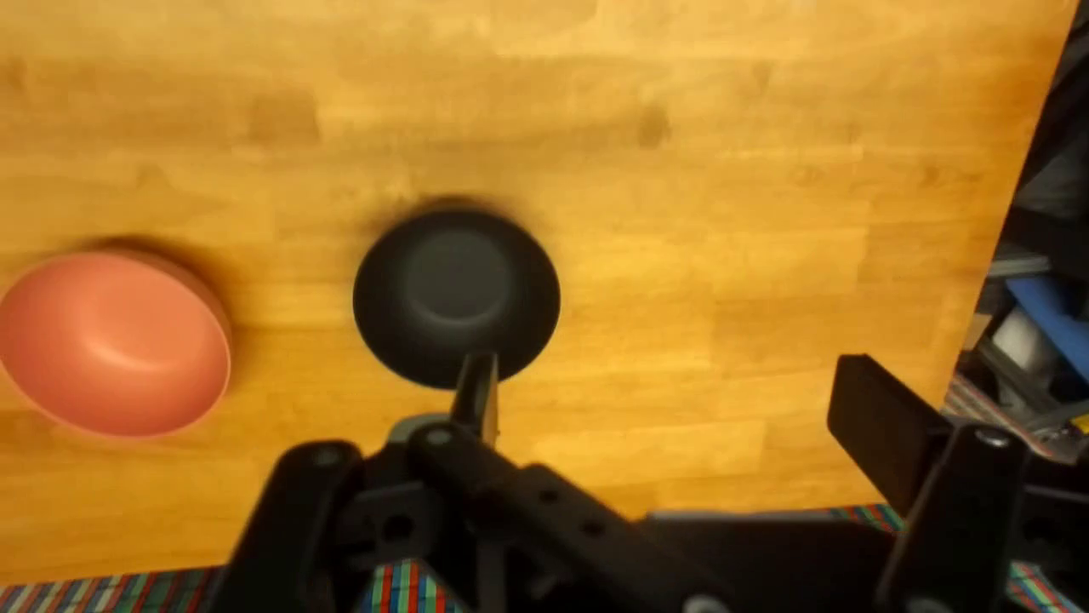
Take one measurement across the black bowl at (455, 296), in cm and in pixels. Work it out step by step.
Physical size ≈ 17.4 cm
Opposite edges: (354, 317), (557, 278)
Size in the image = √((557 - 354)² + (317 - 278)²) = 207 px
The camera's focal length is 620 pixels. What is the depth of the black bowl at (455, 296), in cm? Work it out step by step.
Depth = focal length · physical size / size in the image = 620 · 17.4 / 207 = 52.1 cm
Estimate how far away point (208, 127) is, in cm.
50.0
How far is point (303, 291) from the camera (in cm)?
56.8
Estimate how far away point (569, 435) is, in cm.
67.6
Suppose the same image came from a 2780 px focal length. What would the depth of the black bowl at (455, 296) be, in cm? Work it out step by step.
Depth = focal length · physical size / size in the image = 2780 · 17.4 / 207 = 233.7 cm
